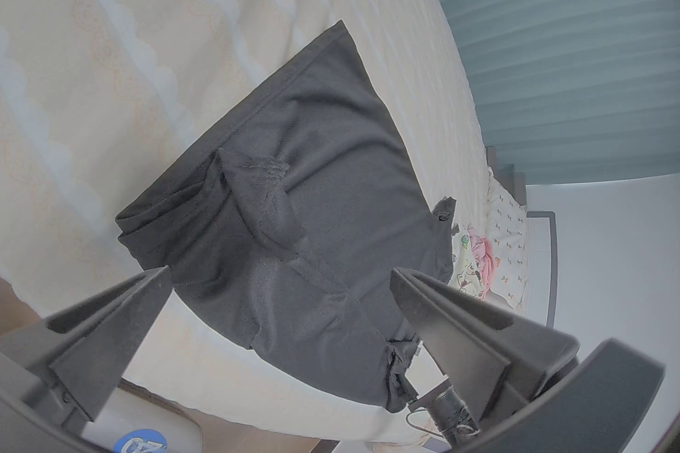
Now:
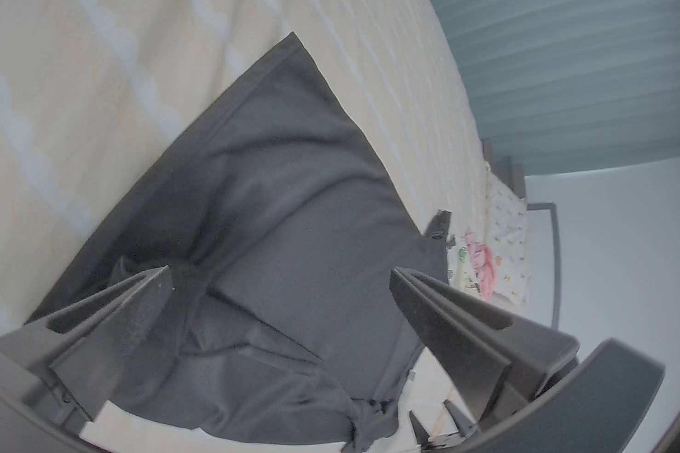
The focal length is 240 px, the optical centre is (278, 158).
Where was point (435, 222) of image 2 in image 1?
[441, 204]
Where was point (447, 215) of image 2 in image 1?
[452, 201]
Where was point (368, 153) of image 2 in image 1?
[390, 127]
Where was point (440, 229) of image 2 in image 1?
[446, 211]
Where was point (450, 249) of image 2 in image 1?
[454, 236]
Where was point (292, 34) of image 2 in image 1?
[341, 22]
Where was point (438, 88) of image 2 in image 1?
[447, 88]
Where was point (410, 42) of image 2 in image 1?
[424, 44]
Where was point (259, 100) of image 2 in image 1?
[317, 67]
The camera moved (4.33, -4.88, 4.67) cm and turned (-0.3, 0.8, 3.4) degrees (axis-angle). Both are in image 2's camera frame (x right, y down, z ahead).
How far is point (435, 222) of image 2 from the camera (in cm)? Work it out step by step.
Same point in image 1: (441, 204)
Lens distortion: too large to triangulate
Depth by eye ≈ 41.4 cm
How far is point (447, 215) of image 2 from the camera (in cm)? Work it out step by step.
Same point in image 1: (452, 201)
Lens distortion: too large to triangulate
Depth by eye ≈ 45.4 cm
